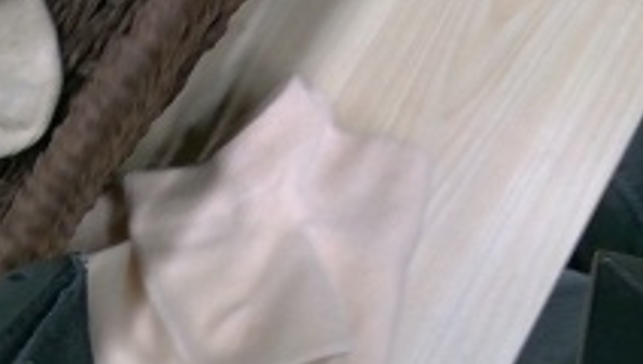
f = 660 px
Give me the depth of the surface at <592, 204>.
26.4 centimeters
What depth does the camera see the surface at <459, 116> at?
25.3 centimeters
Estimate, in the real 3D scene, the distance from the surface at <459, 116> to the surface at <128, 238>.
12.9 centimeters
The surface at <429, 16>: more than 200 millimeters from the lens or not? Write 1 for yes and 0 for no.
1
